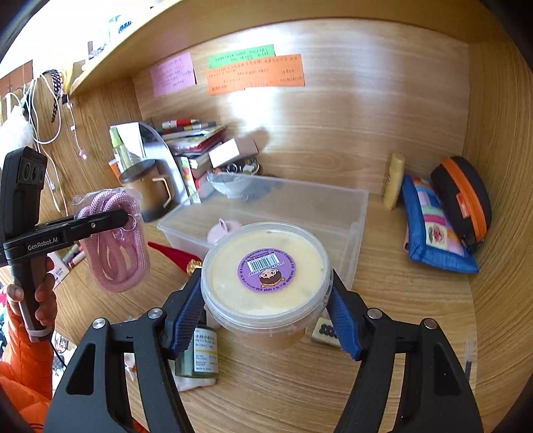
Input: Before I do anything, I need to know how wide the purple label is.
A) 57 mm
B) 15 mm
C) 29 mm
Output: C)
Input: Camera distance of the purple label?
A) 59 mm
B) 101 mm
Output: B)
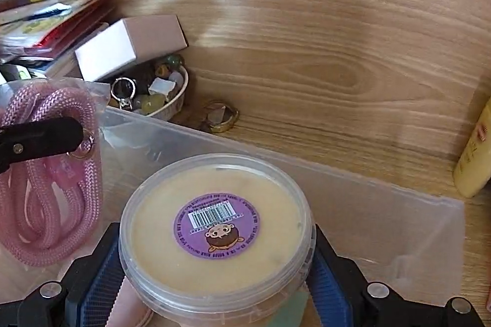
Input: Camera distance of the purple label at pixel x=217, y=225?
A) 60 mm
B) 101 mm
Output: B)
